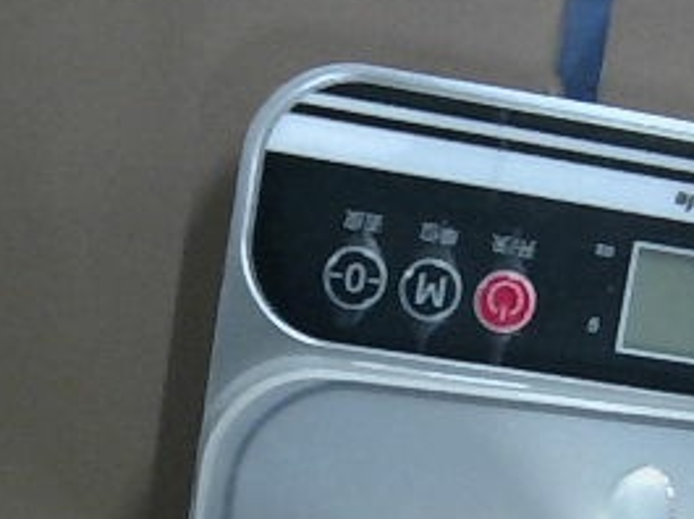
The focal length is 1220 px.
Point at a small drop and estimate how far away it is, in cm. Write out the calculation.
Position in the image: (642, 504)
Endpoints: (606, 509), (676, 509)
Apparent size = 676 - 606 = 70 px
Physical size ≈ 1.4 cm
Distance = focal length * physical size / apparent size = 1220 * 1.4 / 70 = 24.4 cm
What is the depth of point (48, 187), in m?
0.241
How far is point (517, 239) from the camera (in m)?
0.232
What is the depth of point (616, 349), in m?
0.237
